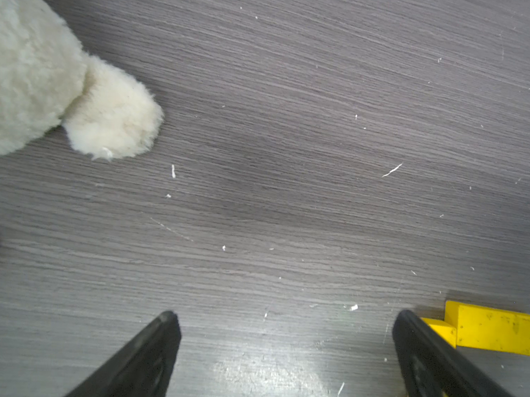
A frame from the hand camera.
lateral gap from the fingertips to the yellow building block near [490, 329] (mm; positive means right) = 175
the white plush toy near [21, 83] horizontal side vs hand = left
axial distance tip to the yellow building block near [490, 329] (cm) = 6
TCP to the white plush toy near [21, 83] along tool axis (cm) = 6
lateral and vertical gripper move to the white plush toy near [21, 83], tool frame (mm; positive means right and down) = -128, -81
